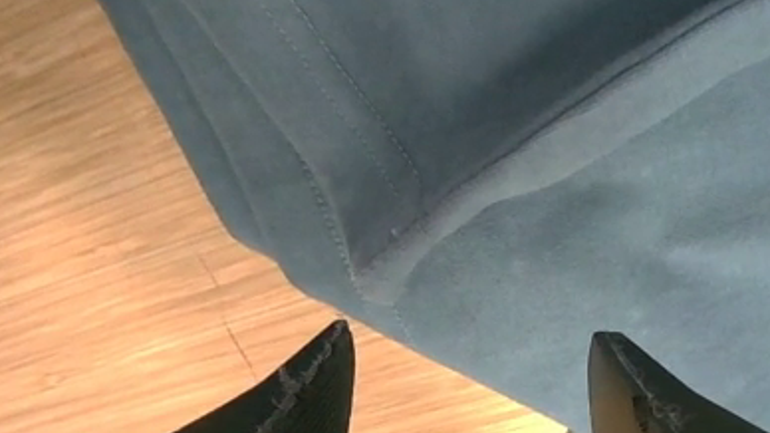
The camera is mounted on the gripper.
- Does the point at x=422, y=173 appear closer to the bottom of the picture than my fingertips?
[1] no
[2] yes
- [1] no
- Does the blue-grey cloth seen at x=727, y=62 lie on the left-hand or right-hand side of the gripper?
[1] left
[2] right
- [2] right
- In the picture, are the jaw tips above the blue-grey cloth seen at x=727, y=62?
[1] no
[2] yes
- [1] no
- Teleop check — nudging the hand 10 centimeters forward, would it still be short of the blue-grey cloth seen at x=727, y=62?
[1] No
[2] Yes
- [1] No
